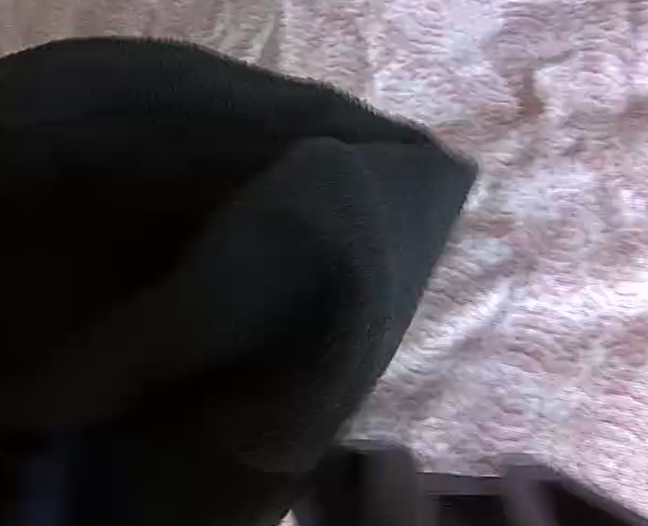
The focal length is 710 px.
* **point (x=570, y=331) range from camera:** 16 centimetres
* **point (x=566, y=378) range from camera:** 16 centimetres
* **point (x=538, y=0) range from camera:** 19 centimetres
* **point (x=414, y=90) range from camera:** 20 centimetres
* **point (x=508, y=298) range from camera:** 17 centimetres
